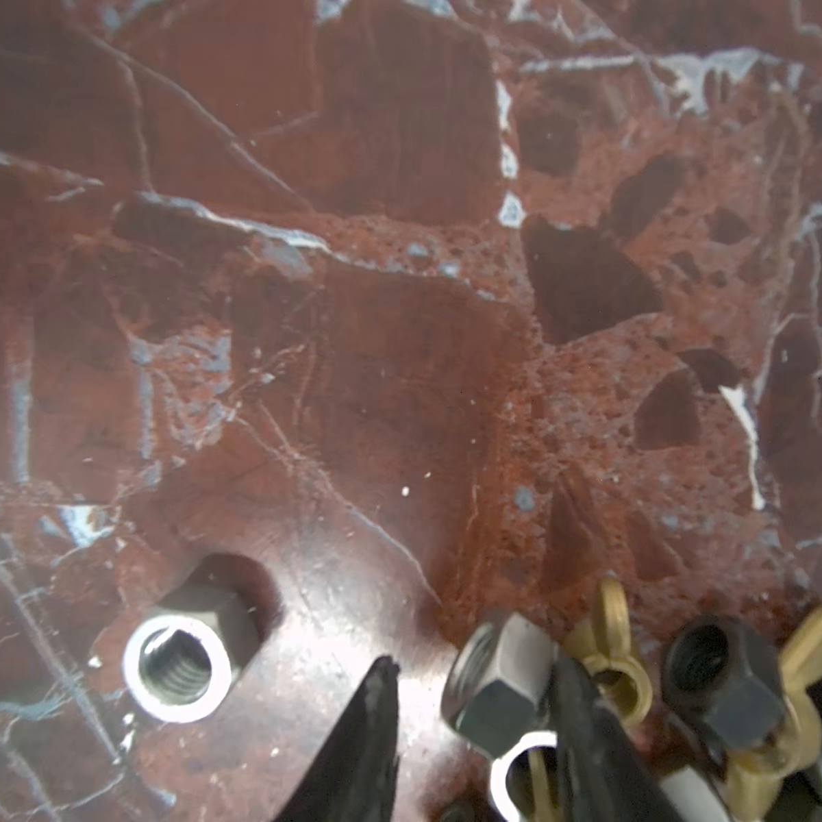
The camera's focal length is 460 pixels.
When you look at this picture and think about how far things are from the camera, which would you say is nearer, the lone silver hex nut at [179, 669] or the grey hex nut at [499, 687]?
The grey hex nut.
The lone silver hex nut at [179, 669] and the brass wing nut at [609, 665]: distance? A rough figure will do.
4 in.
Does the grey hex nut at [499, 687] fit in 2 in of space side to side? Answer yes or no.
Yes.
